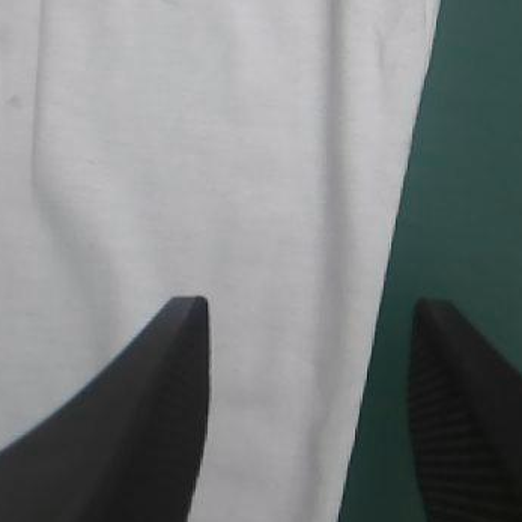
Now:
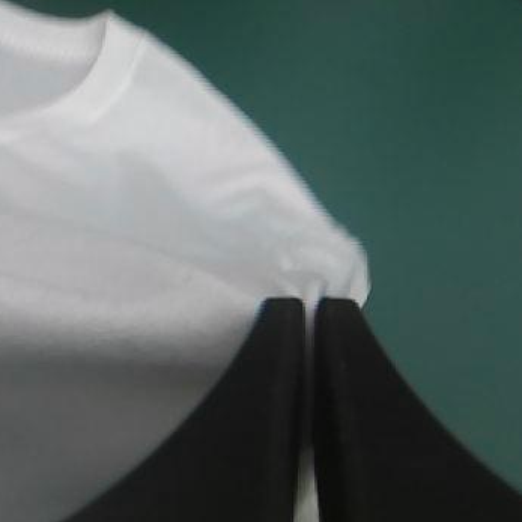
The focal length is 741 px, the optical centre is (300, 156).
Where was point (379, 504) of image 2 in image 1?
on the gripper
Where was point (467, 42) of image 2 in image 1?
out of view
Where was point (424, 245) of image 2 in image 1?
out of view
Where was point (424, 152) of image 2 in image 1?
out of view
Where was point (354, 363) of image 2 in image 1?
on the gripper
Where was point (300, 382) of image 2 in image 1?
on the gripper
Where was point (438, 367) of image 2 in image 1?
out of view
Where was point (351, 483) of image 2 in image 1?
on the gripper
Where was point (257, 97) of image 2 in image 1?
out of view
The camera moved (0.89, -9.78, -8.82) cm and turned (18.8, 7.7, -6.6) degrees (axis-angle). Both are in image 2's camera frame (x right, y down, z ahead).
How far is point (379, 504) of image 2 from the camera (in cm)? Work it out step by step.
Match in image 1: it moves with the camera, so can't triangulate
Depth by eye ≈ 6.6 cm
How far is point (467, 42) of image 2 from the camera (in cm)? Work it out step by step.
Match in image 1: out of view, so can't triangulate
Depth by eye ≈ 50.2 cm
